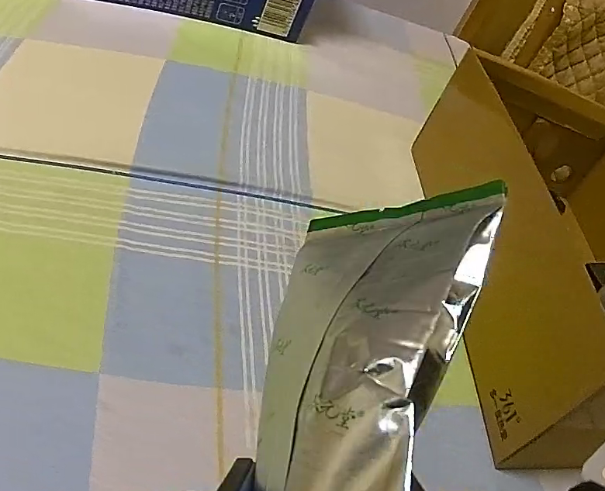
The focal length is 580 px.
- Quick one: depth of the spot at x=412, y=326, in metres? Tell me briefly.
- The depth is 0.133 metres.
- Need the farther of the spot at x=367, y=107 and the spot at x=420, y=469 from the camera. Tell me briefly.
- The spot at x=367, y=107.
- How far back from the lens is the spot at x=537, y=205, in metres? Tell me briefly.
- Maybe 0.364 metres.
- distance the spot at x=147, y=111 and the spot at x=537, y=205
In metres, please. Tell me briefly.
- 0.329 metres or so.
